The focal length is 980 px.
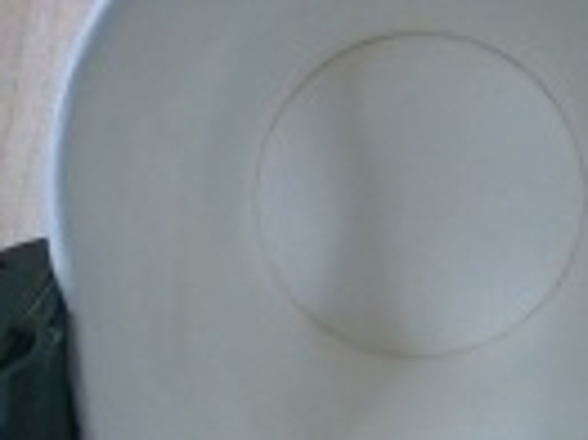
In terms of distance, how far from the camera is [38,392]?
8.4 centimetres

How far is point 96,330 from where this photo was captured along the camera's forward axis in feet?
0.312

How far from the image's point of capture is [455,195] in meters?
0.106

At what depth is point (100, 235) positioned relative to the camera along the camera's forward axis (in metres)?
0.095

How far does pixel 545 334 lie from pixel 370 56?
36 millimetres

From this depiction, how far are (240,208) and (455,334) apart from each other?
1.16 inches

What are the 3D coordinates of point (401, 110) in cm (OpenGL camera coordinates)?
(1.1, 1.1, -10.4)

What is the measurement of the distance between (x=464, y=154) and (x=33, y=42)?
5.83 inches

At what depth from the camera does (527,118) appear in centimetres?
10.2

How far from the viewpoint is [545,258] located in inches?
4.17

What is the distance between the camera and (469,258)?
0.109 meters

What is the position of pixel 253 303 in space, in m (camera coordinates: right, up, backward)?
(-0.004, -0.009, -0.110)

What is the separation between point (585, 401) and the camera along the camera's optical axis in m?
0.099

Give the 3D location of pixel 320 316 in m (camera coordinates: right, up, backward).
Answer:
(0.003, -0.012, -0.115)

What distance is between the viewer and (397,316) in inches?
4.49
